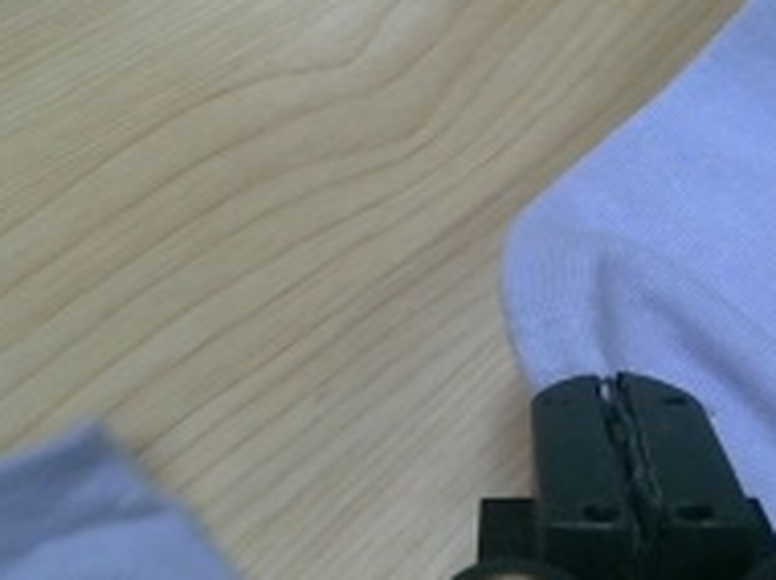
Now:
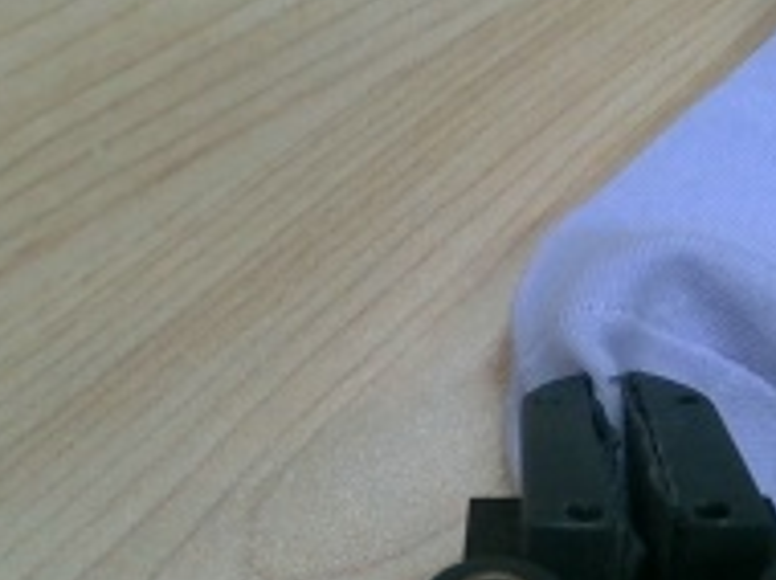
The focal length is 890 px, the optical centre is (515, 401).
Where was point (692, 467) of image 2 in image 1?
on the gripper
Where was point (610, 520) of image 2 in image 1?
on the gripper
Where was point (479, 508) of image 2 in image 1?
on the gripper
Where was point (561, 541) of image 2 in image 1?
on the gripper
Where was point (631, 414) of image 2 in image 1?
on the gripper
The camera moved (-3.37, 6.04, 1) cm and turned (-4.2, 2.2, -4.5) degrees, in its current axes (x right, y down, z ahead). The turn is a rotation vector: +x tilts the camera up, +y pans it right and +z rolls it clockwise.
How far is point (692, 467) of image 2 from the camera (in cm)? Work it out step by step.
In image 1: it moves with the camera, so can't triangulate
Depth by eye ≈ 8.3 cm
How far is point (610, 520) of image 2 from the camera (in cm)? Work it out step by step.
In image 1: it moves with the camera, so can't triangulate
Depth by eye ≈ 7.9 cm
